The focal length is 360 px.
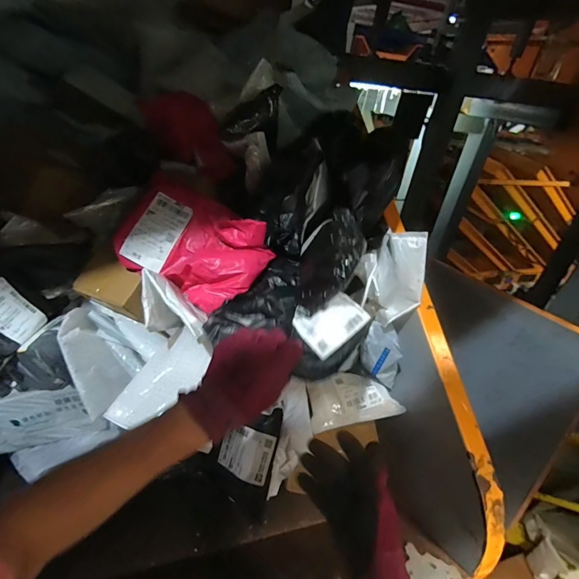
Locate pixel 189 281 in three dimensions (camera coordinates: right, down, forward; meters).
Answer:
(-0.157, -0.012, 0.549)

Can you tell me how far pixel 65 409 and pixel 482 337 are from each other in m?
1.362

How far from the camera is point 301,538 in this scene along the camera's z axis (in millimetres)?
653

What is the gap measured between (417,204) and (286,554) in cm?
158.1

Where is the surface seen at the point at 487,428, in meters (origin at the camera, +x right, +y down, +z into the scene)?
(0.729, 0.518, 1.373)

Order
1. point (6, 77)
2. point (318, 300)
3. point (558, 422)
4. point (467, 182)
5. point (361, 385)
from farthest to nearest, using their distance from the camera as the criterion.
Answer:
point (467, 182) > point (558, 422) > point (6, 77) > point (361, 385) > point (318, 300)

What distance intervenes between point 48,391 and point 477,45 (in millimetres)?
1741

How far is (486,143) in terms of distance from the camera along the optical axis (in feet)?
8.106

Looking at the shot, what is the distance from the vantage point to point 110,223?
2.419 ft

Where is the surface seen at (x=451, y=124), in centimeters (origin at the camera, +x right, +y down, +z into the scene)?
(67.0, -68.7, 157.6)

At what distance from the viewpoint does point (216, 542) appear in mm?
619

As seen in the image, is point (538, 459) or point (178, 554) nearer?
point (178, 554)

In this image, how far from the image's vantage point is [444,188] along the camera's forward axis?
2692mm

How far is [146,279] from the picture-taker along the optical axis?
50.6 cm

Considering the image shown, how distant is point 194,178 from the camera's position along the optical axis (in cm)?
73.2

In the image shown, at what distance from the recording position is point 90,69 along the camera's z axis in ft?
3.024

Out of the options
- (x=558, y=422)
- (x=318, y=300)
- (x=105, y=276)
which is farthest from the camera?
(x=558, y=422)

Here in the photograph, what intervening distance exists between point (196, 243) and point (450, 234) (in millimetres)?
2500

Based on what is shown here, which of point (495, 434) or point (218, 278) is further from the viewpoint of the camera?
point (495, 434)

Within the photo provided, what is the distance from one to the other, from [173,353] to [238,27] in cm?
74.2

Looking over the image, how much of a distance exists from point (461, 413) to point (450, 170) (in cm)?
240.0

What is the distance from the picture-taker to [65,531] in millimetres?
307

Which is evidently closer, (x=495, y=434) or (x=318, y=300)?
(x=318, y=300)
